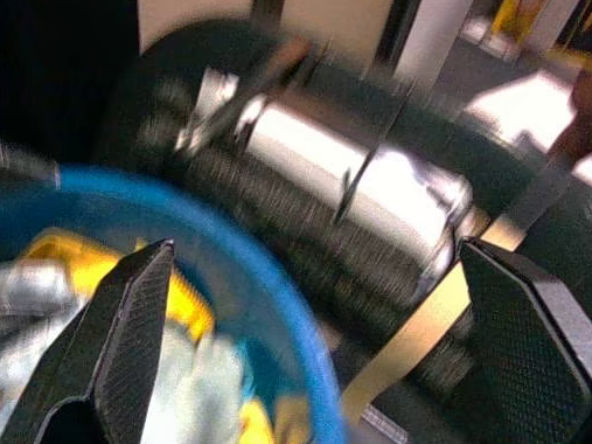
### Camera-to-surface at 519,409 range? Answer in a sentence.
It's 0.087 m away.

### Out of the surface at 387,94 and the surface at 572,323, which is closer in? Answer in a sentence.
It's the surface at 572,323.

### For the surface at 54,299 and the surface at 368,314, whose distance to the camera is larger? Answer in a sentence.
The surface at 54,299 is further.

### What's the depth of the surface at 134,164 in this frame? Answer in a sentence.
Its depth is about 0.309 m.

